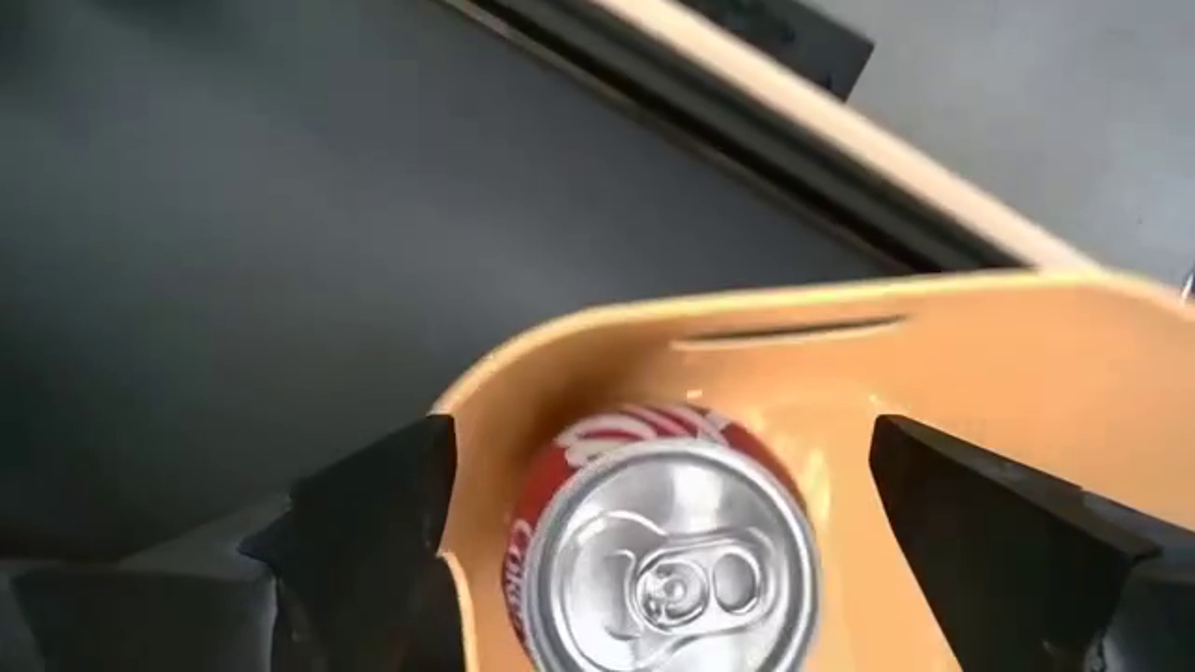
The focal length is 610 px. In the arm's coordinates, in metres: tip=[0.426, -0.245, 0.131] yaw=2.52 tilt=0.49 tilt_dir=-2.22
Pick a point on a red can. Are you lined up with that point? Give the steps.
Red can: pixel (658, 553)
Where the gripper would land: (627, 426)
Gap right in the picture: about -0.001 m
Gap up in the picture: about -0.021 m
Picture right, in the arm's axes = (cos(yaw), sin(yaw)) = (cos(2.52), sin(2.52)) = (-0.813, 0.582)
Picture up, in the arm's axes = (-sin(yaw), cos(yaw)) = (-0.582, -0.813)
Move = gap right * picture right + gap up * picture up = -0.001 * (-0.813, 0.582) + (-0.021) * (-0.582, -0.813) = (0.013, 0.016) m
New position = tip + move = (0.426, -0.245) + (0.013, 0.016) = (0.439, -0.229) m
Distance to move = sqrt(0.013^2 + 0.016^2) = 0.021 m
Lined up (within 0.02 m)? 0.021 >= 0.02, so no
